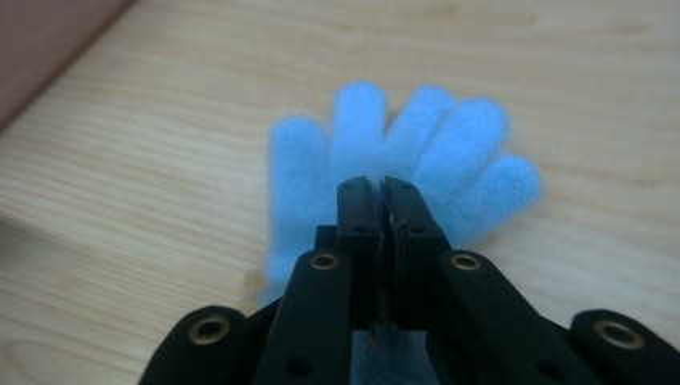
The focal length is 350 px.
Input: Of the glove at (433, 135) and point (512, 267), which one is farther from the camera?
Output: The glove at (433, 135).
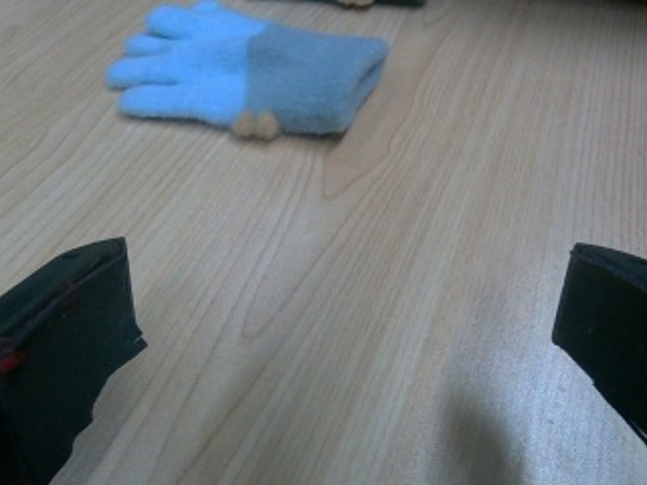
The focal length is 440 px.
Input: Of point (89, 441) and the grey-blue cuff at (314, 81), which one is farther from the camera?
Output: The grey-blue cuff at (314, 81).
